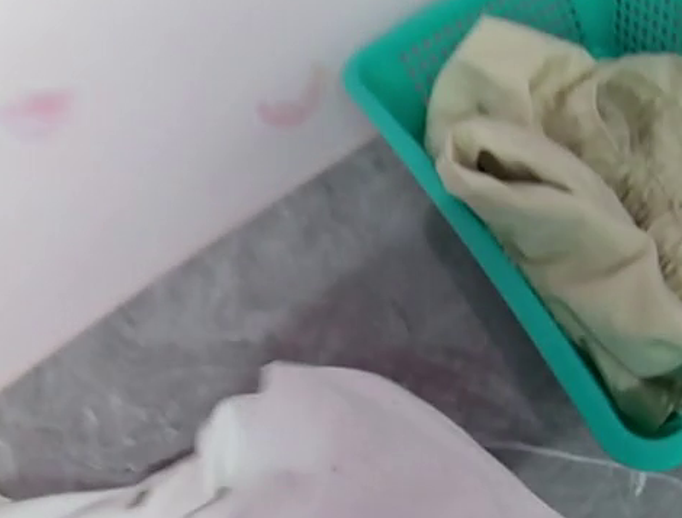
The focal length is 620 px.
Tell me how far into the scene the spot at (652,338) sits, measured from the camera.

I'd estimate 26.2 centimetres.

distance from camera to the spot at (176,335)?

Looks like 51.0 centimetres.

Depth reading at the spot at (491,335)?

About 39.9 centimetres.

Distance of the spot at (652,338) relative to the spot at (176,335)?

About 38.3 centimetres, straight-line.

I need to know: is the spot at (678,64) nearer the camera than the spot at (79,383) is? Yes or no?

Yes.

Tell me how far into the scene the spot at (219,263) sits, measured from the camera.

The spot at (219,263) sits about 53.3 centimetres away.

What is the depth value of the spot at (502,395)?

It's roughly 37.5 centimetres from the lens.

